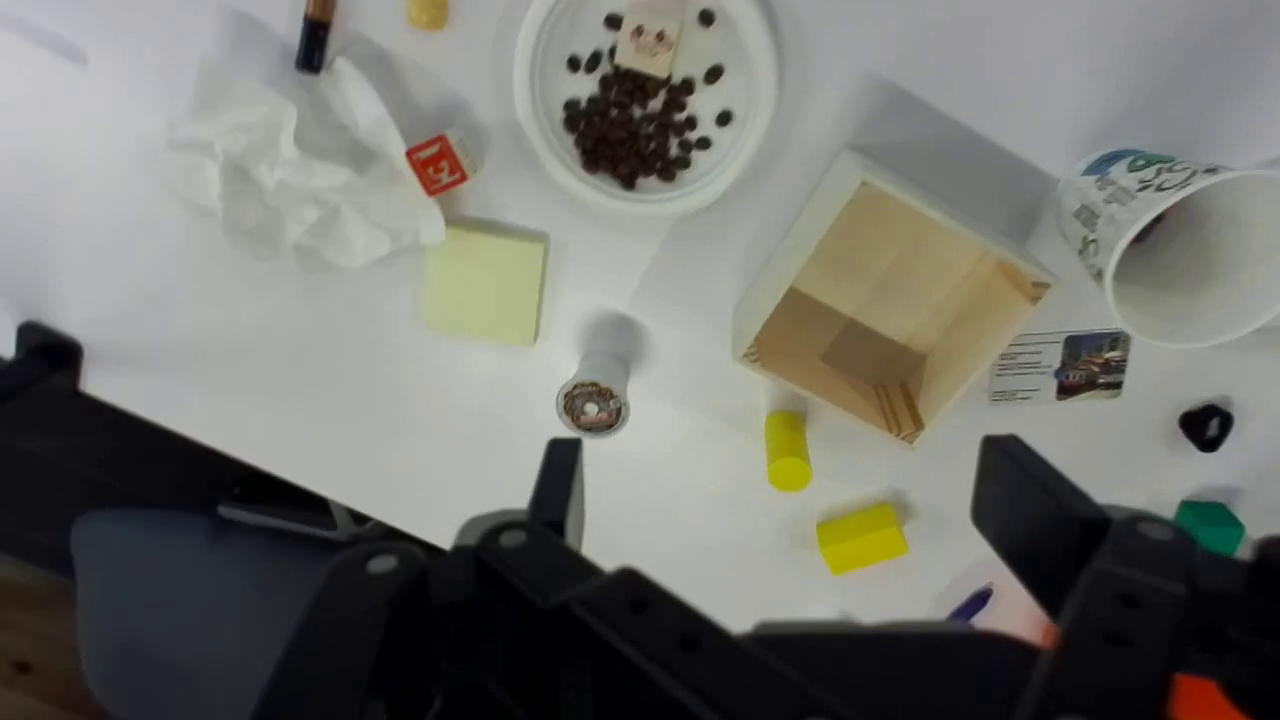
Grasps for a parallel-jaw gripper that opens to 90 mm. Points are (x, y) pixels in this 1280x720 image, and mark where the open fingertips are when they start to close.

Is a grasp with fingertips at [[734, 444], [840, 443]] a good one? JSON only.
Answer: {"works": true}

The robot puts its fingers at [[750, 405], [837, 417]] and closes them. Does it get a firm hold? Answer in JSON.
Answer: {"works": false, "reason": "misses"}

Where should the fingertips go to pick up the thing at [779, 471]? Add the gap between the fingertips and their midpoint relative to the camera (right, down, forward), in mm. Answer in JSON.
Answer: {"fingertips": [[756, 415], [817, 483]], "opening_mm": 70, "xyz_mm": [98, 58, 504]}

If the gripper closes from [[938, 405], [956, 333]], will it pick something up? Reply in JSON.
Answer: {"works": false, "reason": "slips"}

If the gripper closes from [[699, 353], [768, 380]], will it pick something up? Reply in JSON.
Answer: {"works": false, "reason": "slips"}

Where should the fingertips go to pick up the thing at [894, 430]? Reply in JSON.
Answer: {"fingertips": [[915, 349], [979, 391]]}

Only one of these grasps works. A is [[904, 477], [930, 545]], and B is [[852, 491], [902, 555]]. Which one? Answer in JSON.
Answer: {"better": "B", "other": "slips"}

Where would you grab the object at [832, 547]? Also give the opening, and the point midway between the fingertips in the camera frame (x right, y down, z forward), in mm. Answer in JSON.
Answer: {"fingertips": [[807, 531], [909, 511]], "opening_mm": 77, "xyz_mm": [162, 120, 559]}

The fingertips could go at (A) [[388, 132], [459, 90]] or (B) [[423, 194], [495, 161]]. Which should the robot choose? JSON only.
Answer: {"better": "B", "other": "misses"}

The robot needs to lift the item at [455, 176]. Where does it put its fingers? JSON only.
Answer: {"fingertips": [[398, 117], [499, 197]]}

